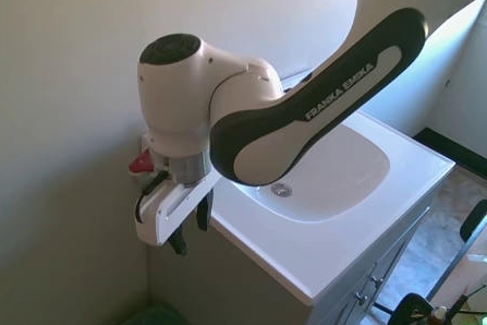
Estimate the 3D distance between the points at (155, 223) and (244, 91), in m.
0.21
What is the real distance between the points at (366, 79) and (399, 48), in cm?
4.2
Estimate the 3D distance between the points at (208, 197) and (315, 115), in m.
0.30
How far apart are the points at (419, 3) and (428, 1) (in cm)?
1.1
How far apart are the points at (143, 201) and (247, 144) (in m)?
0.18
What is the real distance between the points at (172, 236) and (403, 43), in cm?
42.7
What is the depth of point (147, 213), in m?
0.57
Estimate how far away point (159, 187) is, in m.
0.58
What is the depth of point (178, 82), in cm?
48.4
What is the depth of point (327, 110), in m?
0.45
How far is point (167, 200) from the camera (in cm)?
58.1
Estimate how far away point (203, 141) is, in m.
0.56
